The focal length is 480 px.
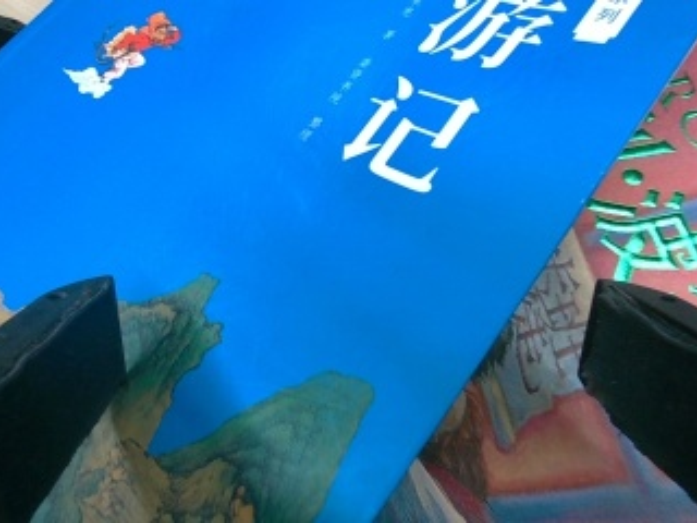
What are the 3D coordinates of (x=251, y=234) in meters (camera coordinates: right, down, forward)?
(-0.021, -0.006, 0.100)

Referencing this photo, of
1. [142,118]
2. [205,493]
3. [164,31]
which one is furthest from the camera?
[164,31]

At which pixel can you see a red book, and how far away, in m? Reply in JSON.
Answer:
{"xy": [661, 205], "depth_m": 0.121}

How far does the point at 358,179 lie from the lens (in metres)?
0.10

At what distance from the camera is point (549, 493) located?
101 millimetres

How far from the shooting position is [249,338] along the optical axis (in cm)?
8.9

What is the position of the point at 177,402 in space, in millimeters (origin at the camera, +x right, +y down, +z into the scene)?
(-32, 26, 86)

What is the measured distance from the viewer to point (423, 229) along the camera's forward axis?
0.307ft

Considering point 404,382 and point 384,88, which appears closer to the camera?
point 404,382

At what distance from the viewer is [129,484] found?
0.08 m

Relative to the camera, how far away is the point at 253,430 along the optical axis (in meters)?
0.08

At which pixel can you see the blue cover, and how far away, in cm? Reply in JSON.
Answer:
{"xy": [284, 186], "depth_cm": 10.5}

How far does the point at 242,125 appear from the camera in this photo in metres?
0.12

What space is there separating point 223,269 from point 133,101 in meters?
0.08

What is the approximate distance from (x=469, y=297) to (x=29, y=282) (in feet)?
0.33

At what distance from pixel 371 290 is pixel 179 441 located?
44 mm

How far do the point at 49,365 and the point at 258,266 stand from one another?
4.3 centimetres

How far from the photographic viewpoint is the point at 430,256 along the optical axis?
9.1 centimetres

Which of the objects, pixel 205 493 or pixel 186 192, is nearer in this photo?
pixel 205 493
